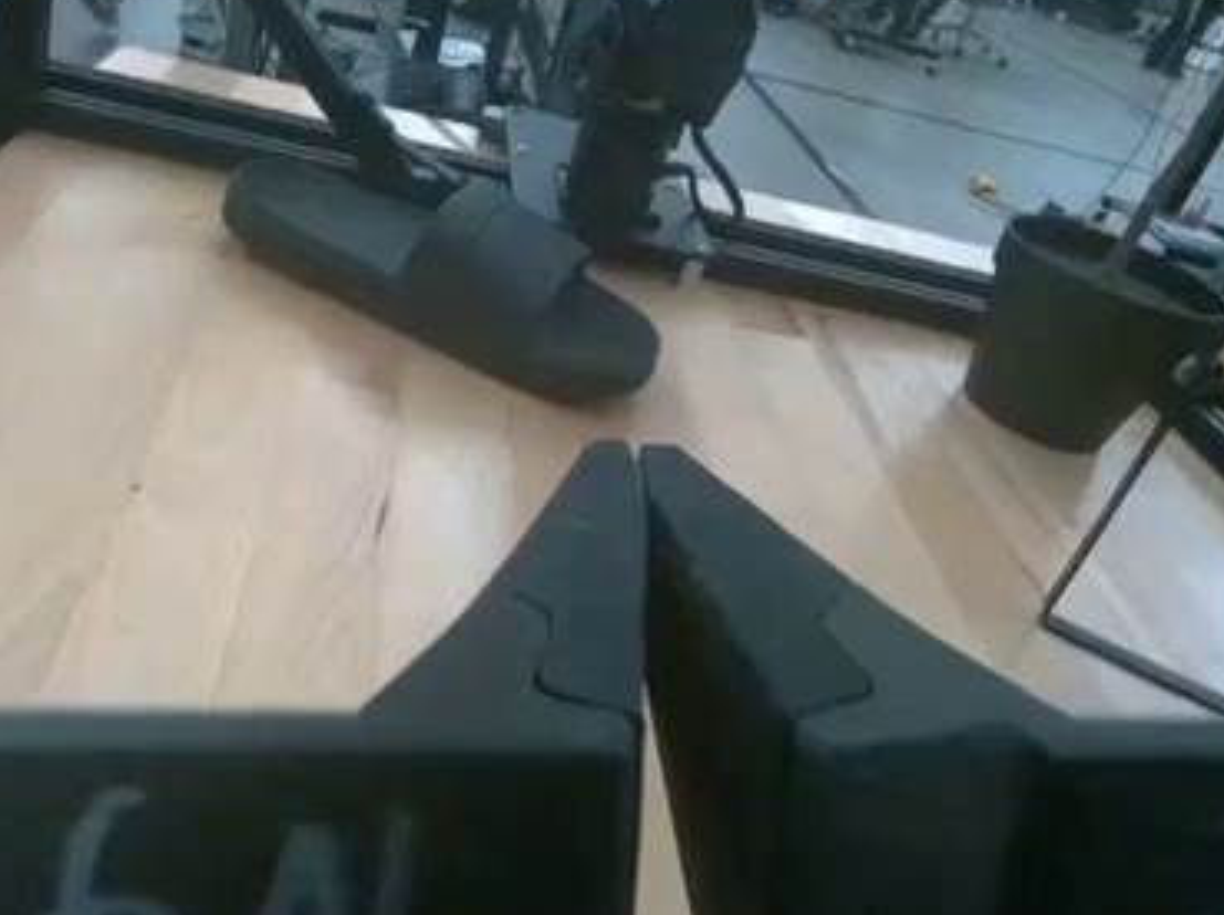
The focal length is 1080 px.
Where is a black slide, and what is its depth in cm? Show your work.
Position in the image: (462, 273)
Endpoints: (411, 336), (486, 184)
Span in the image = sqrt((486 - 411)^2 + (336 - 184)^2) = 169 px
Physical span: about 8.2 cm
Depth = focal length * physical span / span in the image = 1080 * 8.2 / 169 = 52.4 cm
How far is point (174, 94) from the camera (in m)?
0.67
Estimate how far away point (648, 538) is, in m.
0.09
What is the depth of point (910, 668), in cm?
6.4
